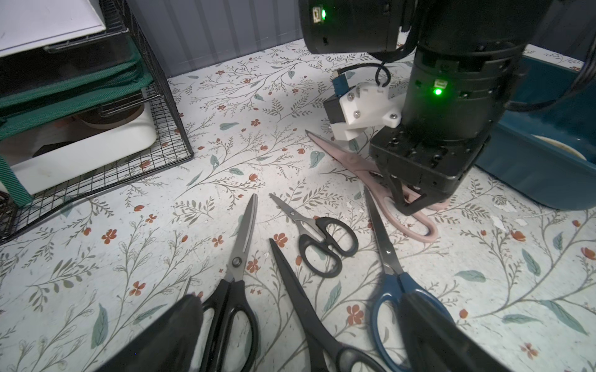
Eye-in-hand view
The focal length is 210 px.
fingertips to the small black-handled steel scissors at column 307, row 241 (metres): 0.125
jaws-to-small black scissors at column 346, row 355 translation (metres): 0.038 to the right, 0.095 down, 0.026 forward
the blue-handled scissors at column 398, row 282 depth estimate (metres): 0.189
lateral move to align with the blue-handled scissors at column 398, row 282 (metres): 0.091 to the right
